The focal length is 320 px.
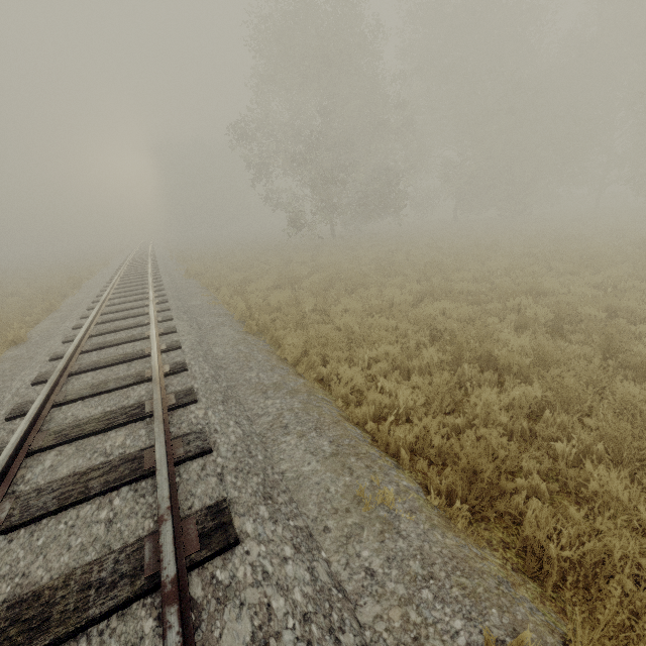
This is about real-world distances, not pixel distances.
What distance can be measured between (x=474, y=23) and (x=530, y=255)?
2368cm

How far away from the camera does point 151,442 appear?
3.88m

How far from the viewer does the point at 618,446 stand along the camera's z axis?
3.56 m

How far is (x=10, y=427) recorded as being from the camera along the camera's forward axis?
4.50m

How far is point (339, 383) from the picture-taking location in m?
6.15

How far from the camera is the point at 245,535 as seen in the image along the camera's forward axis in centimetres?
263

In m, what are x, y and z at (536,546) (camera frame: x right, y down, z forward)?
(1.78, 1.87, 2.70)

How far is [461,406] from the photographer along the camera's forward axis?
5094mm

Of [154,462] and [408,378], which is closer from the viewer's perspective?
[154,462]

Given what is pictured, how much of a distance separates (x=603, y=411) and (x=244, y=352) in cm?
576

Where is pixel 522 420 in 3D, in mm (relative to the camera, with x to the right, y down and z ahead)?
(2650, 1295, 4293)

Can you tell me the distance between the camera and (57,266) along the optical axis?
29.3 m

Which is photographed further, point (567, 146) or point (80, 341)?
point (567, 146)

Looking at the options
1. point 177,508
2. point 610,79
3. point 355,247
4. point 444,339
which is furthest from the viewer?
point 610,79

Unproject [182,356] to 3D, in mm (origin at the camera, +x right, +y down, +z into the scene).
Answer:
(-2752, 661, 6312)

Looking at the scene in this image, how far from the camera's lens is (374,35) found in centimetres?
2105

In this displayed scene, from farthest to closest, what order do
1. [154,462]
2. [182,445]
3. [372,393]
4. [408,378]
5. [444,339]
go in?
[444,339] > [408,378] > [372,393] > [182,445] > [154,462]

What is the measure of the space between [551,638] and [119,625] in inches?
109

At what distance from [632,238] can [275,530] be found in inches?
810

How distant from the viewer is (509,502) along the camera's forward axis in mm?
3295

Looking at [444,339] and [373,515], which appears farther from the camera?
[444,339]

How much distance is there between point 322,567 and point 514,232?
2293cm
